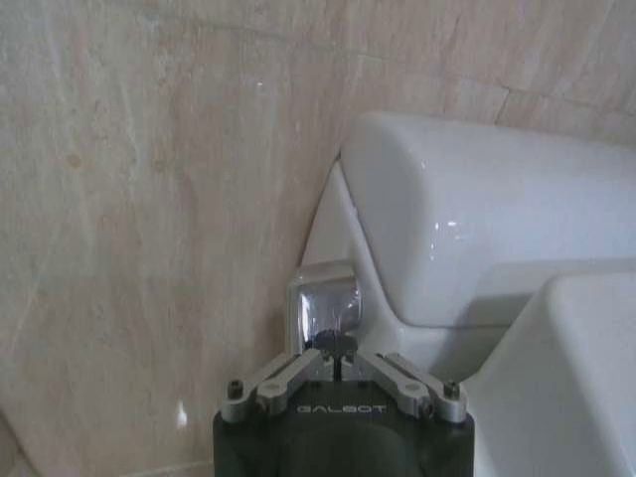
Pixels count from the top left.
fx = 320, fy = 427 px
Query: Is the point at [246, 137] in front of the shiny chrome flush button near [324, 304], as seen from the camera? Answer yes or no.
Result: no
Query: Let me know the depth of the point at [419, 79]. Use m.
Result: Close to 0.331 metres.
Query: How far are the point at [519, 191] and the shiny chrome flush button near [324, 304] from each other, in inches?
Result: I get 5.7 inches.
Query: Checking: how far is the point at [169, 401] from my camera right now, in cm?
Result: Maybe 44.8 centimetres.
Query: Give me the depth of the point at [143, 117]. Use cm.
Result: I'd say 27.8 centimetres.
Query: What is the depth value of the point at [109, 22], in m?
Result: Estimated at 0.241 metres.
